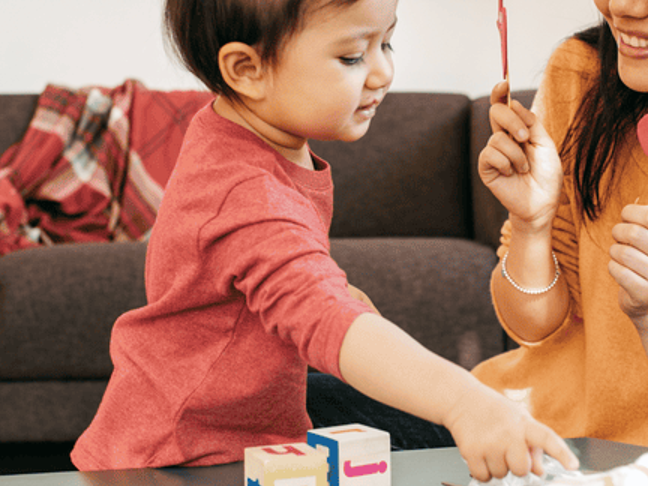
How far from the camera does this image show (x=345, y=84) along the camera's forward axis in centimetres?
98

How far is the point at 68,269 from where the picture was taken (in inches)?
87.6

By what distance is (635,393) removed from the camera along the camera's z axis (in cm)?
111

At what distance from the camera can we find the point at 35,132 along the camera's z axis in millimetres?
2800

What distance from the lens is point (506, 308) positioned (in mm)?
1206

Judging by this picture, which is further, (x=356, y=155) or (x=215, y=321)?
(x=356, y=155)

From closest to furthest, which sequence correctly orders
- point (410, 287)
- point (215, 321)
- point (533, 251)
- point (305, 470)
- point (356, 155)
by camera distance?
point (305, 470) < point (215, 321) < point (533, 251) < point (410, 287) < point (356, 155)

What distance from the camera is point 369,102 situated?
1033 mm

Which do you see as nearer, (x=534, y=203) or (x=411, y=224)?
(x=534, y=203)

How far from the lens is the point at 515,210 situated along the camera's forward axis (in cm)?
111

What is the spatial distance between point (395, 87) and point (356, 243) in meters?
0.92

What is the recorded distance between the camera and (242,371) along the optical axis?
37.4 inches

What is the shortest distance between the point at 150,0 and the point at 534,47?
3.56 ft

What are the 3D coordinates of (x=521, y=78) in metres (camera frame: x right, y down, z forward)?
(0.57, -0.47, 3.22)

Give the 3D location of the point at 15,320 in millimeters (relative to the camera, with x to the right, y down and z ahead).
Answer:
(-580, 142, 2206)

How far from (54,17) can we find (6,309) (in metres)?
1.18

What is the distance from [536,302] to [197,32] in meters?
0.44

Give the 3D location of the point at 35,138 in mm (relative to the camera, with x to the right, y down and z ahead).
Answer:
(-700, -255, 2792)

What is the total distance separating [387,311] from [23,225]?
97 centimetres

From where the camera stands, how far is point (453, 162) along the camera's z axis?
9.21 feet

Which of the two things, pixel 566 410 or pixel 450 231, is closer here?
pixel 566 410

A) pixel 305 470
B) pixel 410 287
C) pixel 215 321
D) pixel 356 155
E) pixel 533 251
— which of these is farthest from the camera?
pixel 356 155

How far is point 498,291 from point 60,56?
86.7 inches
